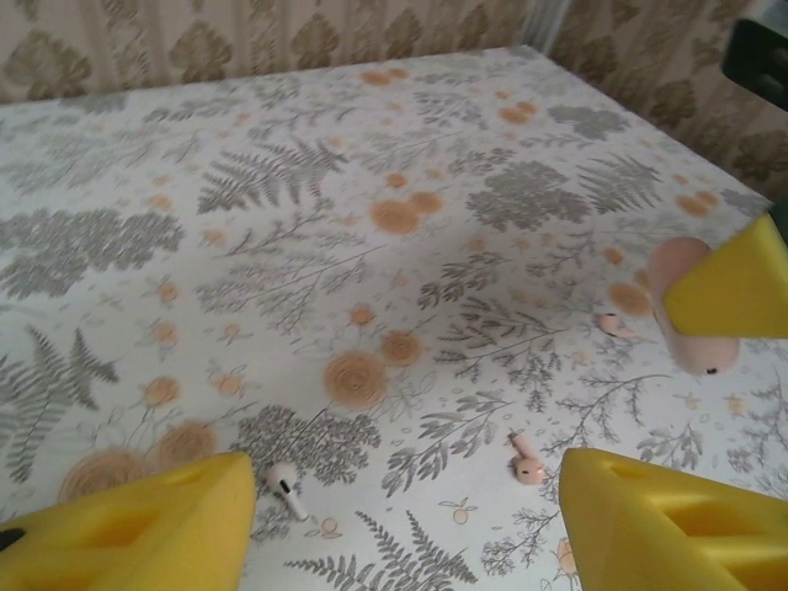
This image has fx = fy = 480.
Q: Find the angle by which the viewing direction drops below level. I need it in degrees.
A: 47°.
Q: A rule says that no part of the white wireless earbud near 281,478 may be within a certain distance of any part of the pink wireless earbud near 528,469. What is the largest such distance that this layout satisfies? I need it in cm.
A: 12.4 cm.
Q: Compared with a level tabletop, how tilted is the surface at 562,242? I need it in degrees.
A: 0°.
